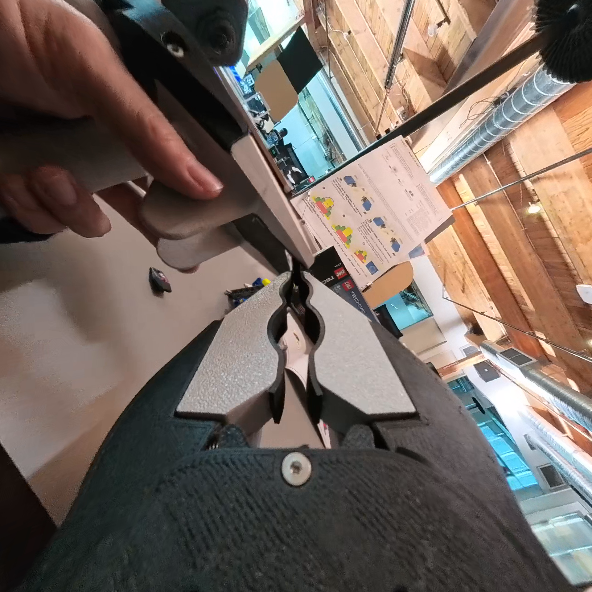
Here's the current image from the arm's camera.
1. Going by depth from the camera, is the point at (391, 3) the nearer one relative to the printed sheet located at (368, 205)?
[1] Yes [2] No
2
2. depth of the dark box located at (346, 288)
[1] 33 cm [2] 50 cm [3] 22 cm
2
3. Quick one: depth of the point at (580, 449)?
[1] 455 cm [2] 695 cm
1
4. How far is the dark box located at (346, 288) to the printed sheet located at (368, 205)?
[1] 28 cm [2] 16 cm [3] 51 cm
1
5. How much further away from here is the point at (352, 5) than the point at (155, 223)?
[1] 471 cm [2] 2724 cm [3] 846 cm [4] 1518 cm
1
